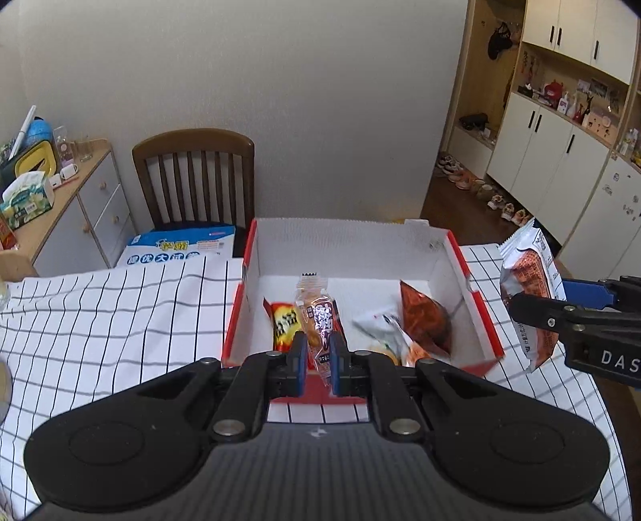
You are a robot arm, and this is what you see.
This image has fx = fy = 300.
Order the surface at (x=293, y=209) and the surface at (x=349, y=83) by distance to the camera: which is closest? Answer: the surface at (x=349, y=83)
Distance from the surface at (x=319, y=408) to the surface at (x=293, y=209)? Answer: 994 mm
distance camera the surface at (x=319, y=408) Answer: 323 mm
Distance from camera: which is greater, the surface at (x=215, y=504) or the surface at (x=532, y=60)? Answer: the surface at (x=532, y=60)
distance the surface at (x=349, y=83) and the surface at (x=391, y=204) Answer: 598 mm
